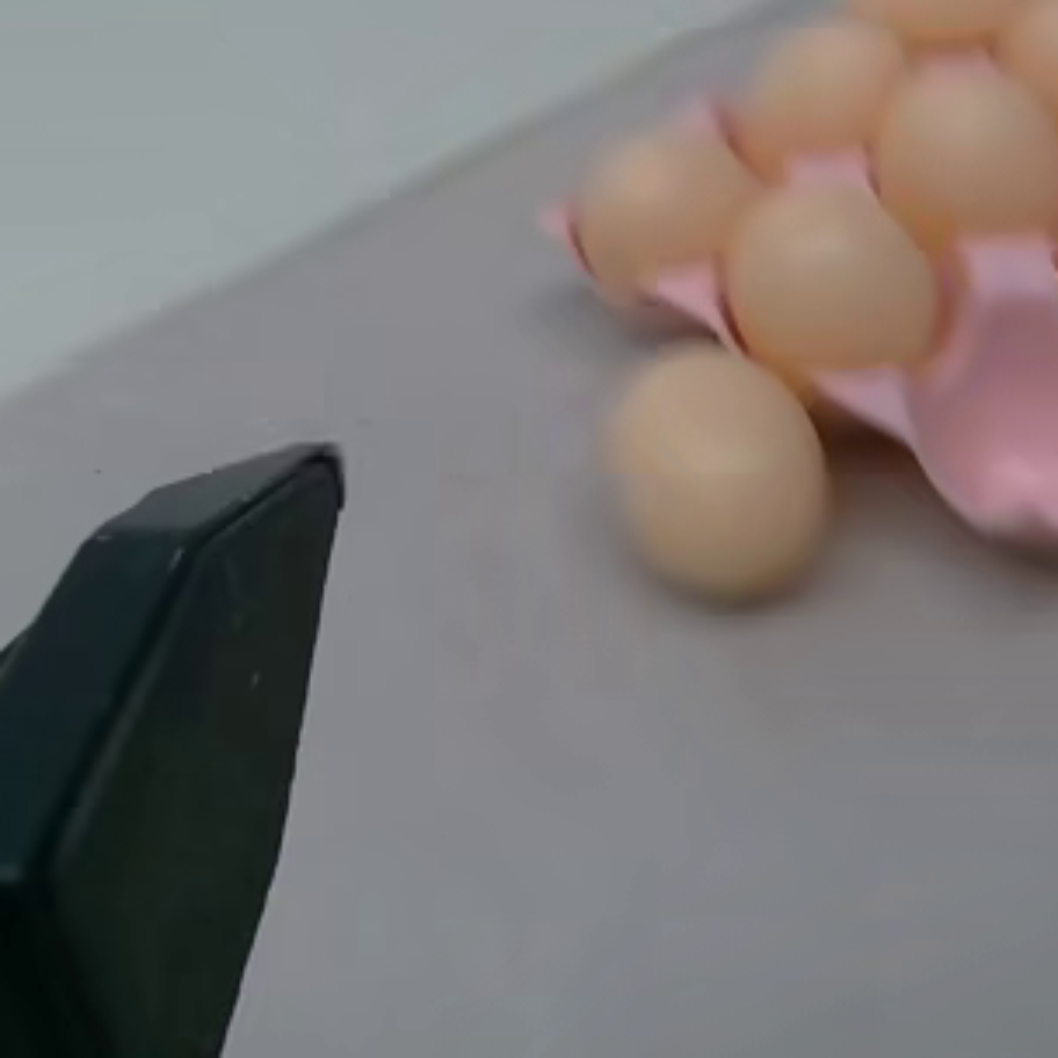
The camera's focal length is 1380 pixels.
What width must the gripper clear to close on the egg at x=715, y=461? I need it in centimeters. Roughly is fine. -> Roughly 4 cm
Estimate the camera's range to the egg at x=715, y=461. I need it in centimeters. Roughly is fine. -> Roughly 23 cm
